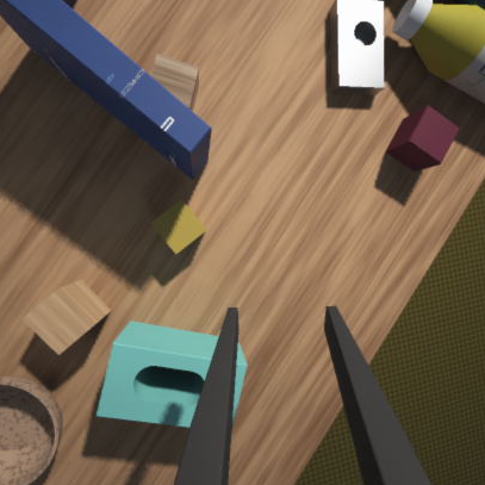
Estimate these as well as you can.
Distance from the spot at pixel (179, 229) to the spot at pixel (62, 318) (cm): 9.6 cm
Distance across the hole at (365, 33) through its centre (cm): 2.0 cm
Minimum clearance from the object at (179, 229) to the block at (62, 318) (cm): 6.9 cm
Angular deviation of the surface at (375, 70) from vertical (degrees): 90°
